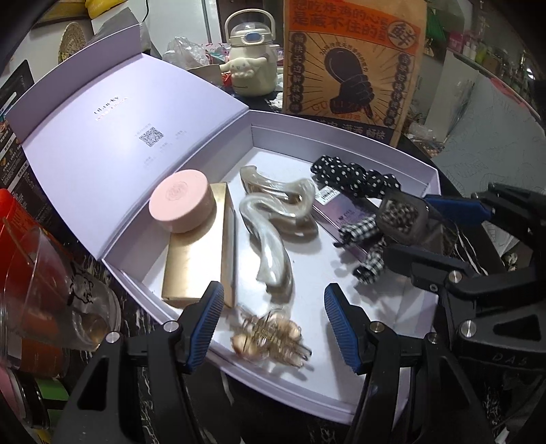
How far back from the lens is the cream kettle-shaped bottle seen at (251, 68)? ~11.5 inches
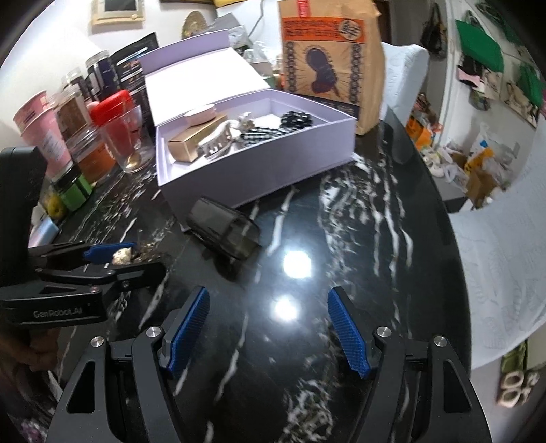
How far back from the lens is the surface at (391, 212)? ~7.2 inches
